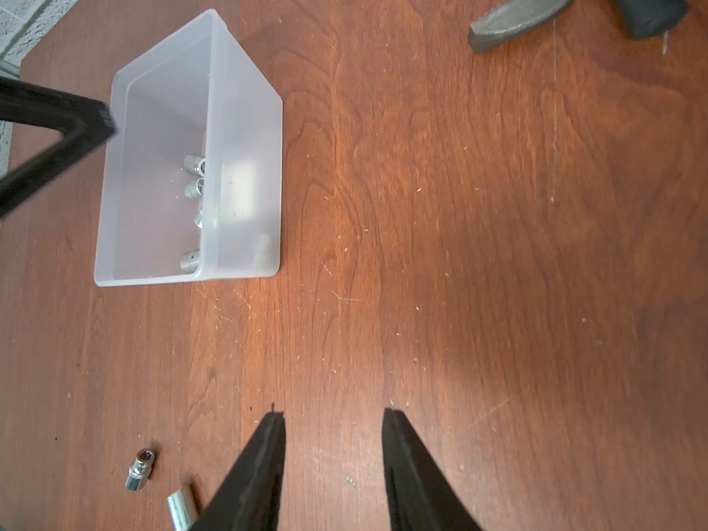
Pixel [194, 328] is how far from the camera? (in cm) Pixel [194, 328] sits about 24.7 cm away.
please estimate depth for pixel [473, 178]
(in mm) The depth is 163 mm.
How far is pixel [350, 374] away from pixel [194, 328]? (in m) Roughly 0.149 m.
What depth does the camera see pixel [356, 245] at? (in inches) 7.4 in or so.
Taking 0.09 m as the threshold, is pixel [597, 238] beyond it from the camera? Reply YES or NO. YES
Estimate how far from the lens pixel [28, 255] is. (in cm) It's roughly 43.1 cm from the lens.
